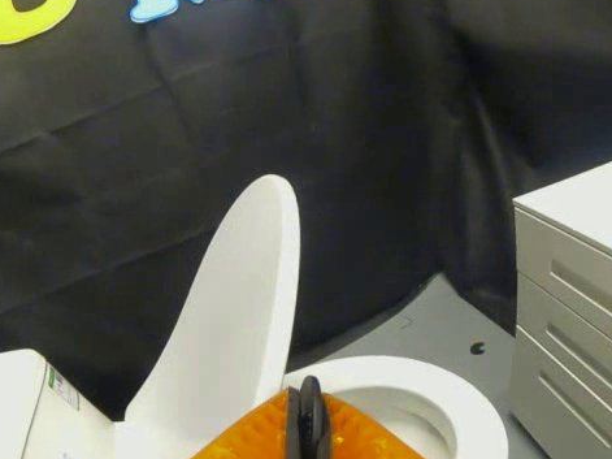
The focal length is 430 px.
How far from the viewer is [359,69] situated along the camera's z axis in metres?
1.074

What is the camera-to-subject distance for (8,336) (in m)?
0.823

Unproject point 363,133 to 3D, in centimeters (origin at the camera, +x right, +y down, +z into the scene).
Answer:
(15.5, -30.0, 112.4)

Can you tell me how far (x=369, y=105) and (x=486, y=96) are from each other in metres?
0.352

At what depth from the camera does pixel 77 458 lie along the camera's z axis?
343mm

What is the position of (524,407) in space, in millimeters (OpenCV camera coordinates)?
(412, 393, 669)

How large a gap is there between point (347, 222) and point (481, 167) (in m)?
0.466

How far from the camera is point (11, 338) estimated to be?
2.713 ft

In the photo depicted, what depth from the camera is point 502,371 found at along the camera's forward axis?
0.954m

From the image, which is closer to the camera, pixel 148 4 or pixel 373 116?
pixel 148 4

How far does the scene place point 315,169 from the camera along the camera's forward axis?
108.0 centimetres

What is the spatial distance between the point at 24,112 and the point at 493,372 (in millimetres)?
1338

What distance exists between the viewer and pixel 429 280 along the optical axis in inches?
53.90

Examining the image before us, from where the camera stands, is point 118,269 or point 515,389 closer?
point 515,389

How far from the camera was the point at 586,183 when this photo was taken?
1.701 feet

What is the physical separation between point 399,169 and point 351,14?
526 millimetres

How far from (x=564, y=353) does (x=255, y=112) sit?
0.863m

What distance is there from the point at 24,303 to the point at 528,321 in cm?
105.1

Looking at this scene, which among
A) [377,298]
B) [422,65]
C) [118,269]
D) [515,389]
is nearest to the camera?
[515,389]

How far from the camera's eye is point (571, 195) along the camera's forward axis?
502mm

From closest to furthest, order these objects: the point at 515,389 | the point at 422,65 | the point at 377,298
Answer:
1. the point at 515,389
2. the point at 422,65
3. the point at 377,298

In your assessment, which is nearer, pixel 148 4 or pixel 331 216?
pixel 148 4

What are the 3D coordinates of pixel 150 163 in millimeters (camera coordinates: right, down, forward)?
(-356, -171, 914)
